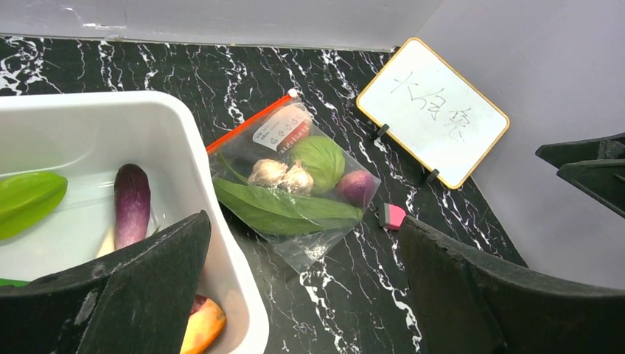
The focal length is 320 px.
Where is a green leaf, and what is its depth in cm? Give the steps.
Position in the image: (278, 213)
Edge pixels: (280, 235), (288, 193)
Apparent size = sqrt((288 - 280)**2 + (235 - 193)**2) = 43 px
Actual size ~ 6.1 cm
Distance from the camera = focal length * actual size / apparent size = 320 * 6.1 / 43 = 45.4 cm
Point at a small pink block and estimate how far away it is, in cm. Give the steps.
Position in the image: (391, 213)
Edge pixels: (388, 228), (394, 205)
Apparent size = sqrt((394 - 388)**2 + (228 - 205)**2) = 24 px
Actual size ~ 4.7 cm
Distance from the camera = focal length * actual size / apparent size = 320 * 4.7 / 24 = 62.7 cm
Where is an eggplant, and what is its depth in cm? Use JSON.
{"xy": [133, 195], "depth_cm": 40.2}
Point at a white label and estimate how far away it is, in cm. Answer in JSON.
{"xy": [283, 128], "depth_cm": 50.3}
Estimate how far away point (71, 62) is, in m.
0.50
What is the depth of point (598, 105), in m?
0.60
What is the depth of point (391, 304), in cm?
53.0
